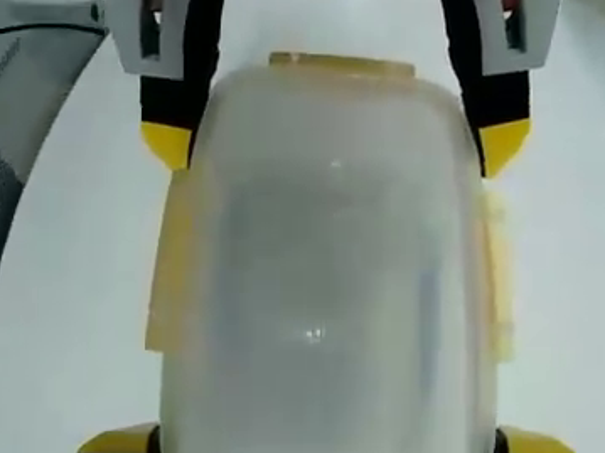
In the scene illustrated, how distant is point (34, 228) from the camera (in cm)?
19.2

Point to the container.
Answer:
(324, 302)

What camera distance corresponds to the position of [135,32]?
0.271 feet

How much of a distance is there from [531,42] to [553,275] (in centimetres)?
16.1

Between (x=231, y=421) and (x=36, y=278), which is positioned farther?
(x=36, y=278)

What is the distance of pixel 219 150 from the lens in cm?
13.0

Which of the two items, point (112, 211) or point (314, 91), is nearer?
point (314, 91)

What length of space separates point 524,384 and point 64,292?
27.1cm

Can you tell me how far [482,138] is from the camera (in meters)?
0.111

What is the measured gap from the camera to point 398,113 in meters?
0.134

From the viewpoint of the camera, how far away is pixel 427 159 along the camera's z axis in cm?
12.7

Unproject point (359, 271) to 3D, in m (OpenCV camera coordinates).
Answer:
(0.018, 0.014, 0.109)

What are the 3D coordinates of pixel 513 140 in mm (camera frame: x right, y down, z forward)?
(73, -33, 108)

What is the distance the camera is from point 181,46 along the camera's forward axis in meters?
0.088

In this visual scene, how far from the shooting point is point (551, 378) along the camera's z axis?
6.15 inches

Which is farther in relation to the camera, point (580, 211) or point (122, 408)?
point (580, 211)

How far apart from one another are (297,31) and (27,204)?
0.774 feet

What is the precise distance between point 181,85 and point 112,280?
4.94 inches
